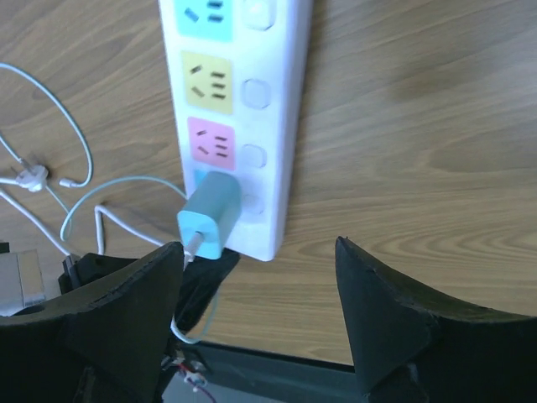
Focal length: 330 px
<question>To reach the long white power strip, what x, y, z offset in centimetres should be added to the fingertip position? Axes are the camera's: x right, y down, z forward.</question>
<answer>(-1.2, -9.9, 2.5)</answer>
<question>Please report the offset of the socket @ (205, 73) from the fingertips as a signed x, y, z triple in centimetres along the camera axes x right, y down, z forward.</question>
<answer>(-3.1, -9.4, 4.0)</answer>
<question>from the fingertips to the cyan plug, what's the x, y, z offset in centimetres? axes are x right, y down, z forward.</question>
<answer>(-3.1, -1.4, 5.7)</answer>
